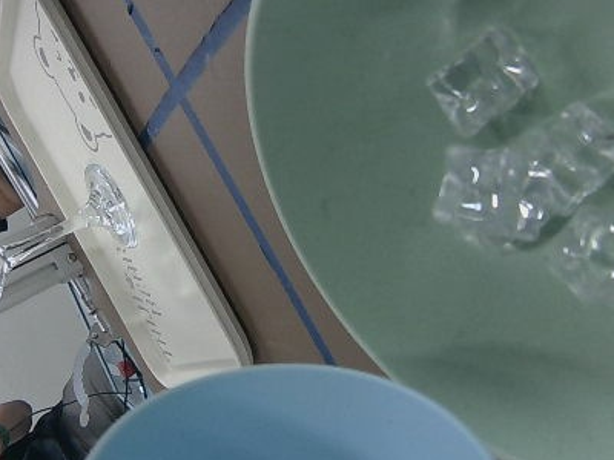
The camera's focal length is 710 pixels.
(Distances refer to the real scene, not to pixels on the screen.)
**From the spot at pixel x=421, y=92, how far is the spot at pixel x=468, y=71?**
0.6 inches

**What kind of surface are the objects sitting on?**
A brown surface with blue tape lines

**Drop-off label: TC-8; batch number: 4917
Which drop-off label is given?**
The drop-off label is TC-8.

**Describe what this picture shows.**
A close view of a table with clear ice-like cubes on a green dish, a blue rounded object at the bottom edge, and a cream tray holding a clear stemmed glass.

**Report the point-to-point distance between the ice near x=533, y=170 and the point near x=387, y=40.**
2.0 inches

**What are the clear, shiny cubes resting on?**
A green plate or dish

**please estimate depth for the point near x=387, y=40**
7.6 inches

